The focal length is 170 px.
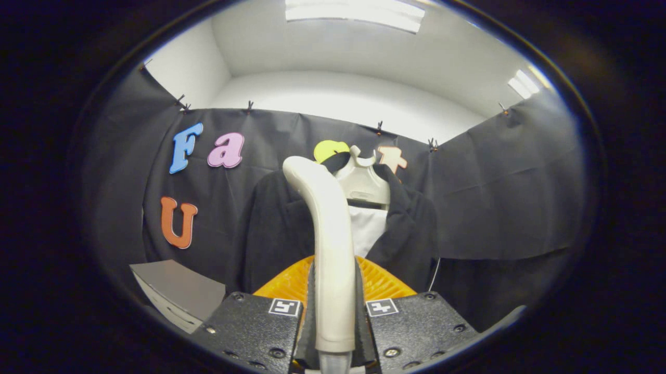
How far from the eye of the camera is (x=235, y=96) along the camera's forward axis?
0.888 meters

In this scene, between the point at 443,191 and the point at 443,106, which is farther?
the point at 443,106

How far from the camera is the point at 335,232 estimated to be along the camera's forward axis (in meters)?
0.115

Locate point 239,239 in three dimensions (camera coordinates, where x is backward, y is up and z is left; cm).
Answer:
(-23.4, -9.7, 16.5)

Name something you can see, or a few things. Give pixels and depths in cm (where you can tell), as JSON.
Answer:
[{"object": "black cloth wall", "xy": [499, 197]}, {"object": "garment steamer", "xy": [328, 244], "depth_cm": 10.9}, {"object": "grey flat board", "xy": [175, 290]}, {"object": "white shirt", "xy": [370, 229], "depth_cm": 25.8}, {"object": "dark jacket", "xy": [270, 229], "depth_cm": 23.6}, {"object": "pale plastic hanger", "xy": [364, 182]}]

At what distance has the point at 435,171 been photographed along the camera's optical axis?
0.831 metres

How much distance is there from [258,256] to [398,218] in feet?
0.760

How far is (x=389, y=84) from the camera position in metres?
1.107

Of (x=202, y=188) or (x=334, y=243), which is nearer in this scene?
(x=334, y=243)

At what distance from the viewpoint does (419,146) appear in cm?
88.4

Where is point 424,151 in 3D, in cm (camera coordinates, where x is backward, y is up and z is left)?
(-88.4, 25.8, -51.6)

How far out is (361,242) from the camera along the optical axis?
0.817ft

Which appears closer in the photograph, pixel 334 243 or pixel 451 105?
pixel 334 243

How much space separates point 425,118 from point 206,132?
1459 mm

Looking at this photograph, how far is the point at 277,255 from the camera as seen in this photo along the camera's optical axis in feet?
0.721

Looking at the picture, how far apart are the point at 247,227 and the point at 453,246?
797 millimetres

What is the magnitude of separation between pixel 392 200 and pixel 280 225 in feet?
0.627

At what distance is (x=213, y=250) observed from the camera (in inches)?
21.04
